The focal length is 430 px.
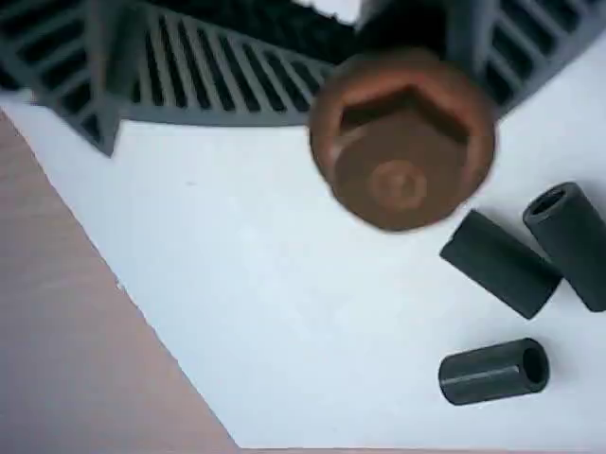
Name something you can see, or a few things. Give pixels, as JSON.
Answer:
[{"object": "bolt", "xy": [402, 152]}]

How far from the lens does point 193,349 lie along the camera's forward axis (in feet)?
0.751

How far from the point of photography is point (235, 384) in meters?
0.226

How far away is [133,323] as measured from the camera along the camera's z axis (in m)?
0.226
